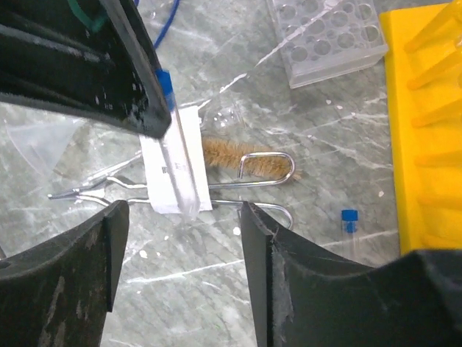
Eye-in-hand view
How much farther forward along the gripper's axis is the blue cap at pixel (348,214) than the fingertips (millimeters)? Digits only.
67
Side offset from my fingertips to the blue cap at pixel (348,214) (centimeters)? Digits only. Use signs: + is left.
-13.7
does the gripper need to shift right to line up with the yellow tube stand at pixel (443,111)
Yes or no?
yes
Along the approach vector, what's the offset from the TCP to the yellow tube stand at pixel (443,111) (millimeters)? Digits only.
122
